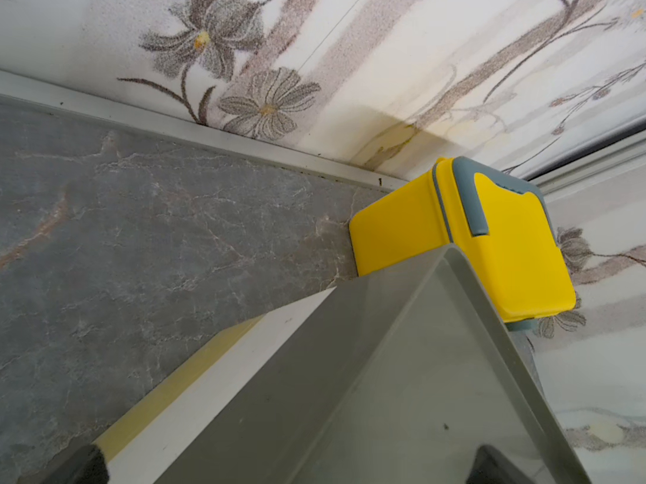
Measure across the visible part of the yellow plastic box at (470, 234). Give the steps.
True size ≈ 23.7 cm
Edge pixels: (374, 203), (565, 265)
Apparent size = √((565 - 374)² + (265 - 203)²) = 201 px
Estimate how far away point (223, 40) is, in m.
0.334
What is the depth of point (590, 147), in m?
0.704
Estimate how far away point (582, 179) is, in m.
0.733
